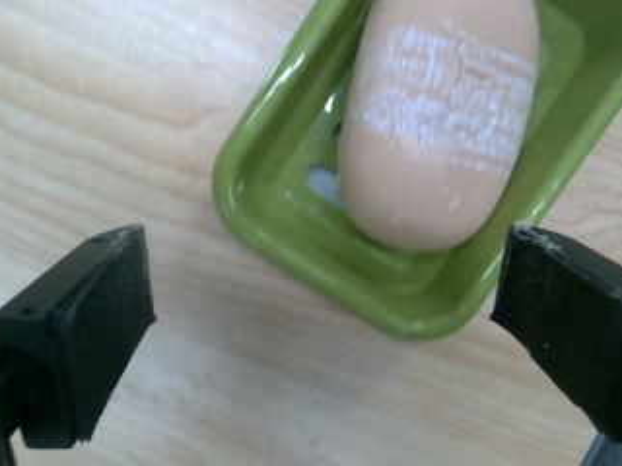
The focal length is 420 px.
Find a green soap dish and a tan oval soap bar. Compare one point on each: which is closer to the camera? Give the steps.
Green soap dish: pixel (416, 294), depth ~ 13.9 cm
Tan oval soap bar: pixel (440, 96), depth ~ 11.1 cm
Compare the depths: 11.1 < 13.9
Answer: tan oval soap bar
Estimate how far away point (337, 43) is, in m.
0.123
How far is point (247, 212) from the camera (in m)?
0.119
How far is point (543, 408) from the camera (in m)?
0.173
